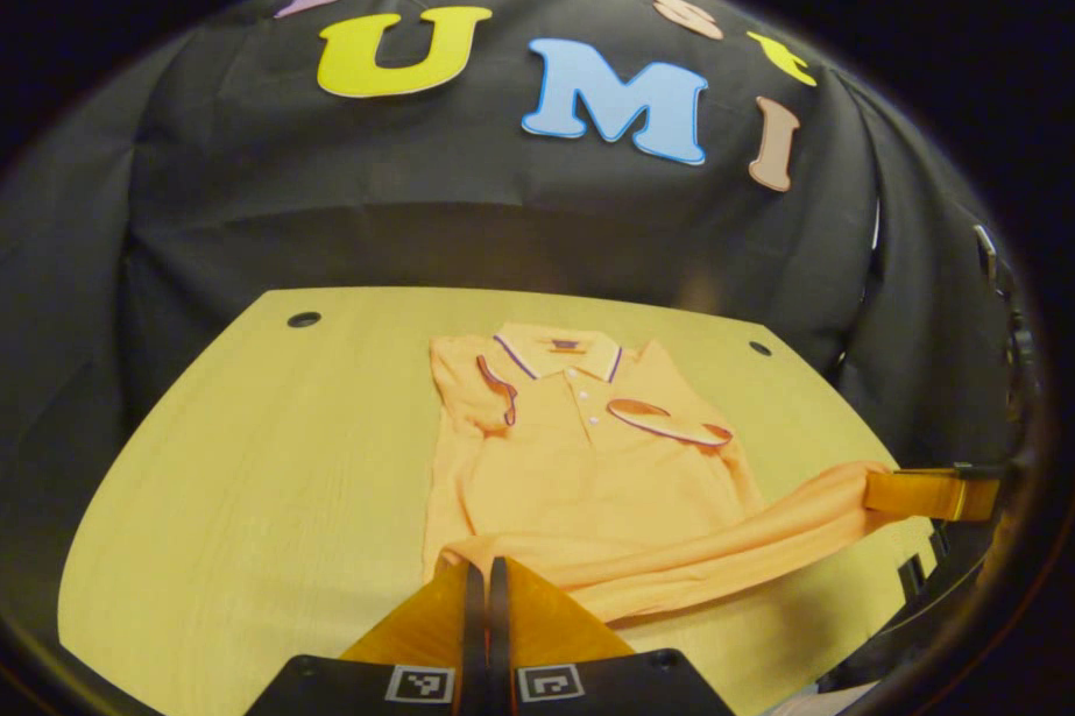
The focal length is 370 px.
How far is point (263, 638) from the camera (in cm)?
18.6
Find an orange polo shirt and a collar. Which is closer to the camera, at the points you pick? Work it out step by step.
Orange polo shirt: at (595, 484), depth ~ 33.3 cm
Collar: at (534, 345), depth ~ 53.2 cm
Depths: 33.3 < 53.2
Answer: orange polo shirt
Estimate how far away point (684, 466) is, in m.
0.35
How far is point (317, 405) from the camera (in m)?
0.41
